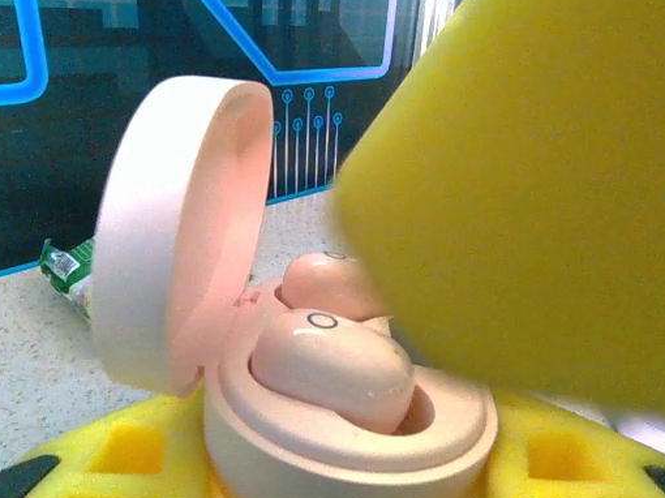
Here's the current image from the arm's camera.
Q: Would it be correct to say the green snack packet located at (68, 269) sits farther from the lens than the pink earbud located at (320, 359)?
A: yes
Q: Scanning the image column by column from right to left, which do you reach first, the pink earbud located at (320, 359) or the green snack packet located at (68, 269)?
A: the pink earbud
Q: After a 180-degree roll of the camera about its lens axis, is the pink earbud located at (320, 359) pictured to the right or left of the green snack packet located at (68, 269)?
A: left
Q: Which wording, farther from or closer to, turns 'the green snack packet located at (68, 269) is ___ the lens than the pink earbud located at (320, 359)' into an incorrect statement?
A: closer to
